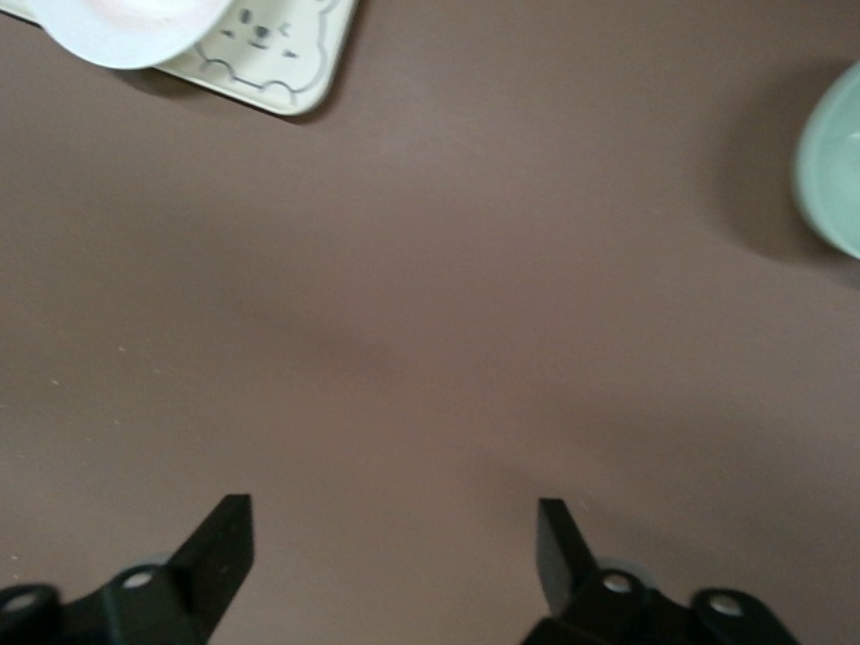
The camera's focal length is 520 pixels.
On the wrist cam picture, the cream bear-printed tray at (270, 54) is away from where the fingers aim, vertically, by 9.4 in up.
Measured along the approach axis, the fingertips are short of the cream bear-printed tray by 10.3 in.
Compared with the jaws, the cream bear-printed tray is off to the left.
